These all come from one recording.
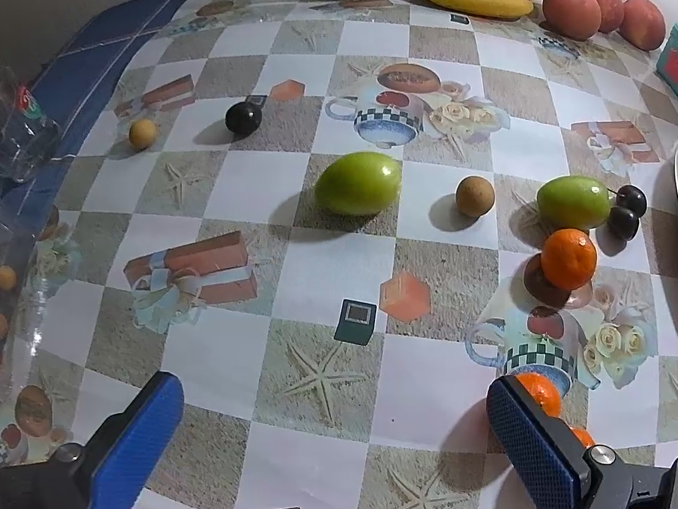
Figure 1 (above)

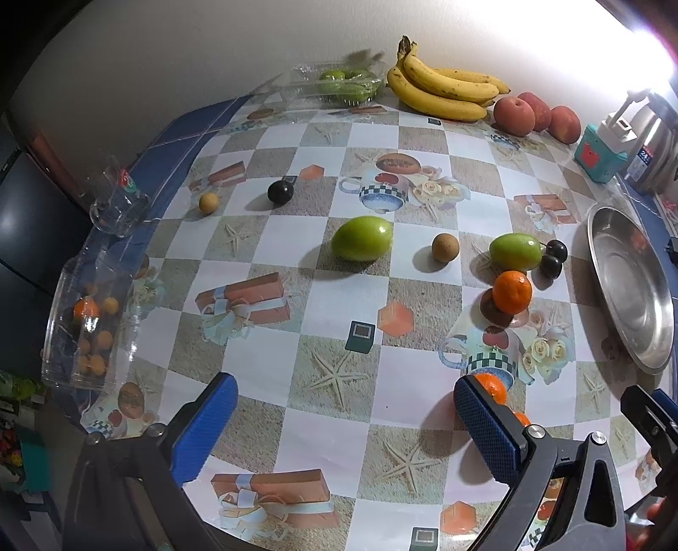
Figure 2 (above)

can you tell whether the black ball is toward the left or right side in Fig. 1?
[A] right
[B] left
A

